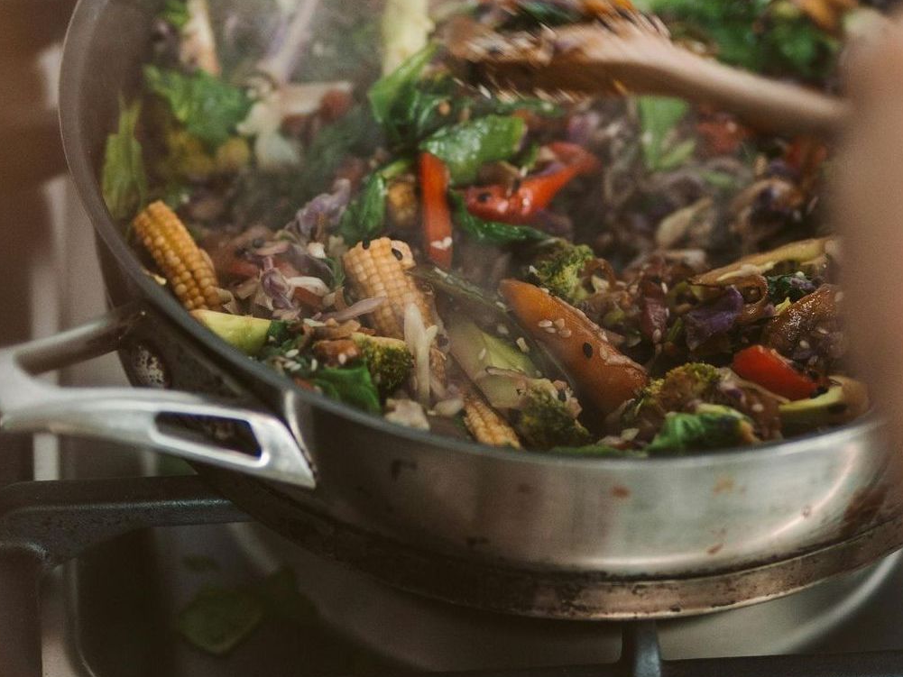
| the green leafy vegetable @ (241, 610) depth estimate (mm) | 620 |
| sensor-to-wooden spoon @ (649, 72) distance (mm) | 674 |
